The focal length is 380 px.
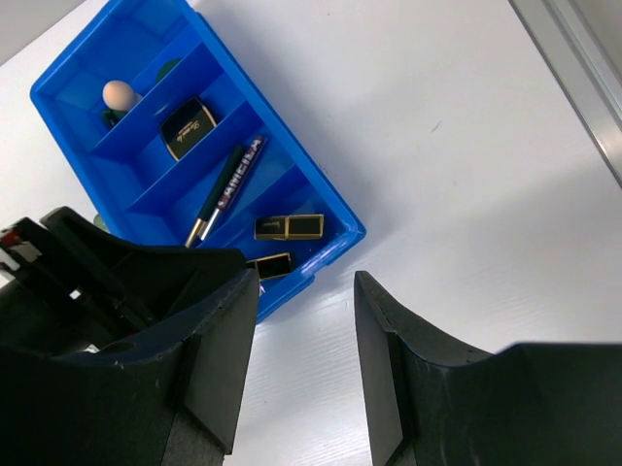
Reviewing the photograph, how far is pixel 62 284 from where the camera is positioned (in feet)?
0.634

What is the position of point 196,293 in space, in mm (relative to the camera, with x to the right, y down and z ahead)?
(-76, 39, 235)

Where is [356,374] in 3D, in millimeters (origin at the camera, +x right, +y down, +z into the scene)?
(37, 146, 386)

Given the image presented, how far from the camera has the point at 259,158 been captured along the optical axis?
16.39 inches

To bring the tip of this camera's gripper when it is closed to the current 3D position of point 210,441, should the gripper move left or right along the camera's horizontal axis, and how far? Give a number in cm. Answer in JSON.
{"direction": "left", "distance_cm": 2.0}

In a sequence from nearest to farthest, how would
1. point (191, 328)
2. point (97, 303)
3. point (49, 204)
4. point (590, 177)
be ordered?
point (191, 328), point (97, 303), point (590, 177), point (49, 204)

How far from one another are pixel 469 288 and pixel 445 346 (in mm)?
309

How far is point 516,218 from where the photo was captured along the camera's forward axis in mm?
353

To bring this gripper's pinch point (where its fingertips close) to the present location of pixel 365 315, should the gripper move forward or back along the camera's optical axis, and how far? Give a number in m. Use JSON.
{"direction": "back", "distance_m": 0.036}

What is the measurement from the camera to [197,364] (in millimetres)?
79

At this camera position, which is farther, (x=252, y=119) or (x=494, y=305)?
(x=252, y=119)

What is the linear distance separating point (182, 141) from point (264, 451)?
0.351 m

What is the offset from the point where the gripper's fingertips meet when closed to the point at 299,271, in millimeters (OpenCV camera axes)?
(-11, 15, 171)

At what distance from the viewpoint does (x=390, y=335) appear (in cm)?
8.4

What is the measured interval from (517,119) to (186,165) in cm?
32.7

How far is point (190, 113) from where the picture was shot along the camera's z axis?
420mm

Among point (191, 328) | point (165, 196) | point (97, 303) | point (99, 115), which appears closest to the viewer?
point (191, 328)

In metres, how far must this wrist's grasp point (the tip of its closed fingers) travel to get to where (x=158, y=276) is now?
0.111

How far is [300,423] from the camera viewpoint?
15.73 inches

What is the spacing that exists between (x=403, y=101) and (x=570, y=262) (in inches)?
8.56

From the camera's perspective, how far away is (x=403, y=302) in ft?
1.236

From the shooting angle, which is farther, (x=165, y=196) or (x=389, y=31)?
(x=165, y=196)

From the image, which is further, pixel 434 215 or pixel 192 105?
pixel 192 105

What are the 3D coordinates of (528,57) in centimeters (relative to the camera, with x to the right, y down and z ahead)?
(19.6, -16.2, 35.5)

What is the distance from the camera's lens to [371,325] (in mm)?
101

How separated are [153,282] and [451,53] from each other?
342 mm

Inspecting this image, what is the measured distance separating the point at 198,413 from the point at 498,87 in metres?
0.384
